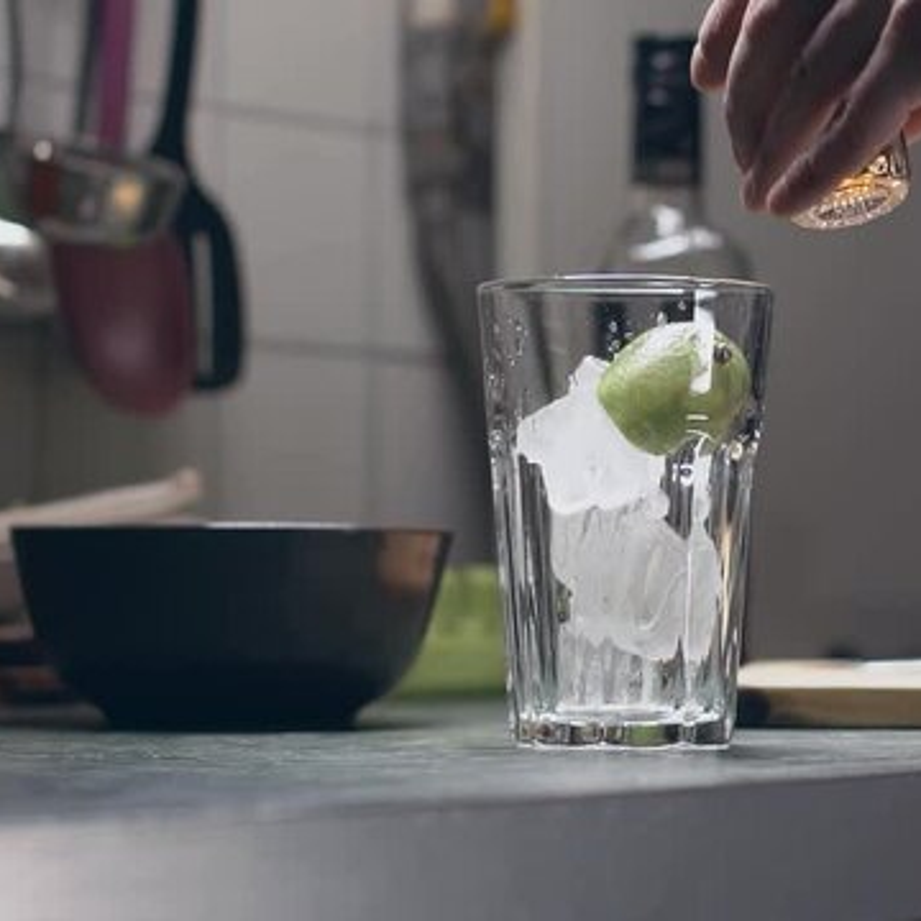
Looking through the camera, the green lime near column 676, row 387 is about 1.031 meters away.
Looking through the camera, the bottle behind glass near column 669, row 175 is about 1.726 meters away.
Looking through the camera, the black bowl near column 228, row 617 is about 1.141 meters away.
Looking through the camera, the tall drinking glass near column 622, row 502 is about 1.040 meters away.
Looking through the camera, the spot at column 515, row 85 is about 1.944 meters away.
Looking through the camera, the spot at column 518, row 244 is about 1.911 meters away.
